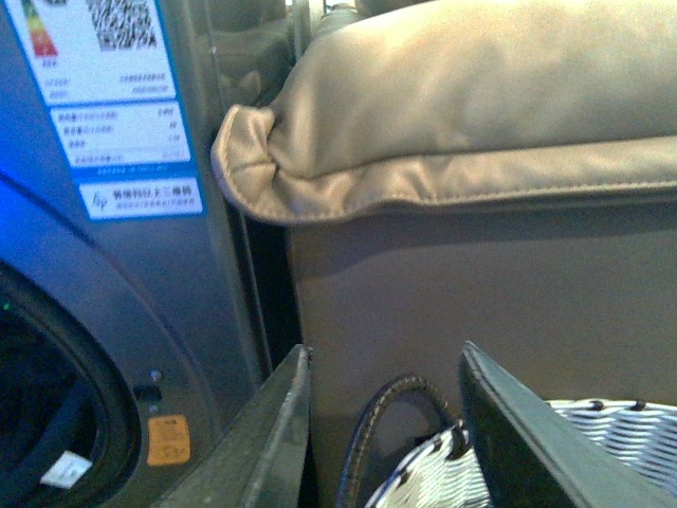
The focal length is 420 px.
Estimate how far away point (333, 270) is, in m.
0.282
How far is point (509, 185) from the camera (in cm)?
22.1
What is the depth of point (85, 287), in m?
0.261
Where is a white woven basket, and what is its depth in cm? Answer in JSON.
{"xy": [636, 431], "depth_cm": 35.5}
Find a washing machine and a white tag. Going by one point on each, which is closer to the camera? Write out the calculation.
Washing machine: at (134, 351), depth ≈ 29.0 cm
White tag: at (71, 466), depth ≈ 37.1 cm
Comparison: 29.0 < 37.1
Closer: washing machine
